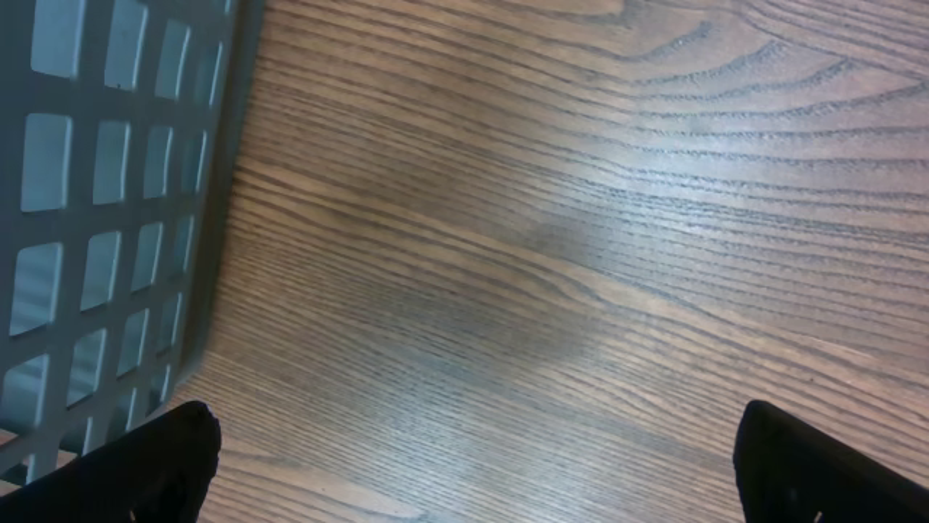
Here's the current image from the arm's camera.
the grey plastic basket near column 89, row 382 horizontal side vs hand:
Left.
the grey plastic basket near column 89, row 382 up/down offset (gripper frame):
Down by 4.2 cm.
